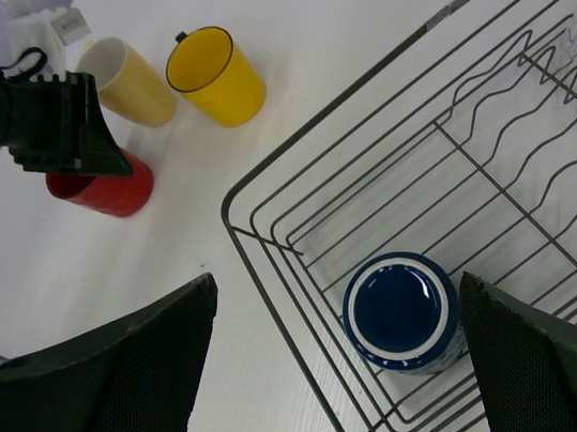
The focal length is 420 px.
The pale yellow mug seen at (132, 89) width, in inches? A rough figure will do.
3 in
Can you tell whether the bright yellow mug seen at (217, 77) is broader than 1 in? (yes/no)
yes
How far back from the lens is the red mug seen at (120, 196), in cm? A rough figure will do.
50 cm
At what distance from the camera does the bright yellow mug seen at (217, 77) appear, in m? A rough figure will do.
0.45 m
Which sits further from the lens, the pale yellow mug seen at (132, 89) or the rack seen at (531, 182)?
the pale yellow mug
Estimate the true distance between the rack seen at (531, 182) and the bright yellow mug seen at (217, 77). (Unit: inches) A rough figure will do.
13 in
